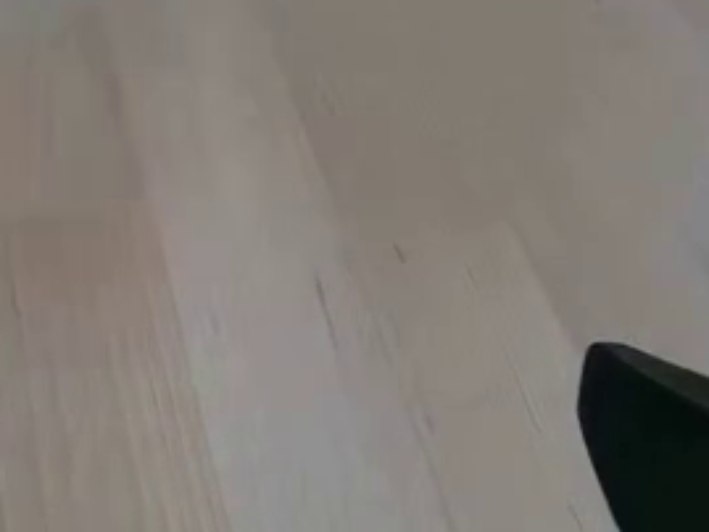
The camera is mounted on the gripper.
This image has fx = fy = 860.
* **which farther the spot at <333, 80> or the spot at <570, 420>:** the spot at <333, 80>
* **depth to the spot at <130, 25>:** 24.7cm
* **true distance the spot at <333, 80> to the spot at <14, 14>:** 9.6cm
